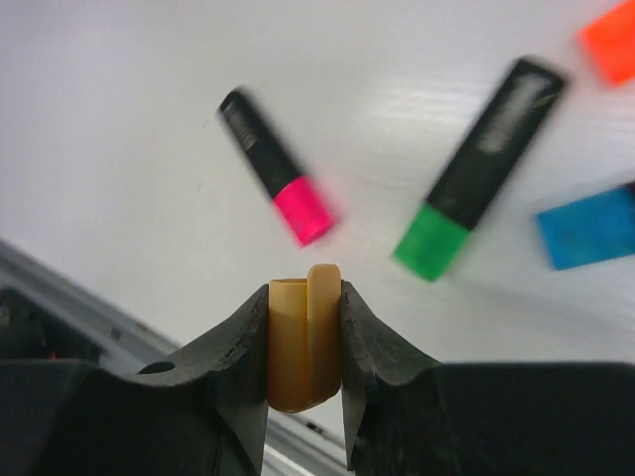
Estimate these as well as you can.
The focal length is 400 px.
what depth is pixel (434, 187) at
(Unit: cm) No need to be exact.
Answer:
About 19 cm
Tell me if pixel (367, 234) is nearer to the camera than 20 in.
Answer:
Yes
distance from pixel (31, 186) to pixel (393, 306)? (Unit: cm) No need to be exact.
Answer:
About 39 cm
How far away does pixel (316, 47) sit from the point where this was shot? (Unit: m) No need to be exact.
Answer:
About 0.22 m
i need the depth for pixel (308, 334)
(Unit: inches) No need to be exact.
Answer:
About 4 in
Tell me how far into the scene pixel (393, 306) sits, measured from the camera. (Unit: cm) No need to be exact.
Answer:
About 22 cm
